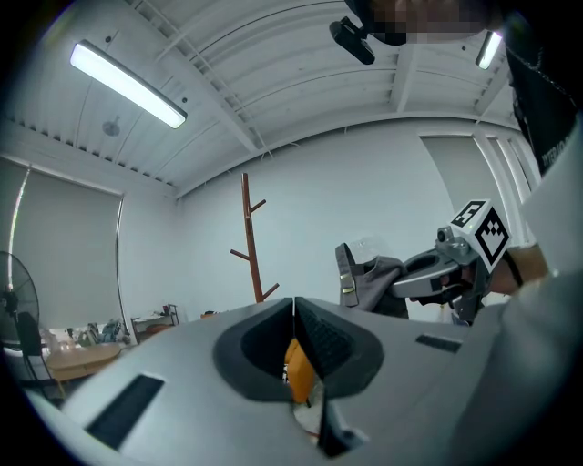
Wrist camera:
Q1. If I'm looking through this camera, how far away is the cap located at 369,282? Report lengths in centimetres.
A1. It's roughly 17.7 centimetres from the lens.

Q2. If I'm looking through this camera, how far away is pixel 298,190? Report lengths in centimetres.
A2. It's roughly 160.6 centimetres from the lens.

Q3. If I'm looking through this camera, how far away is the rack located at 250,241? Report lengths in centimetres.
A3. It's roughly 57.5 centimetres from the lens.

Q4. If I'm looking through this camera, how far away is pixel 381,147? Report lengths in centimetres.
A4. It's roughly 135.8 centimetres from the lens.

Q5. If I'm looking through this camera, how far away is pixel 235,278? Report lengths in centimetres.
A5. It's roughly 170.7 centimetres from the lens.

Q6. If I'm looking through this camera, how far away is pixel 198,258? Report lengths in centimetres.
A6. It's roughly 196.6 centimetres from the lens.

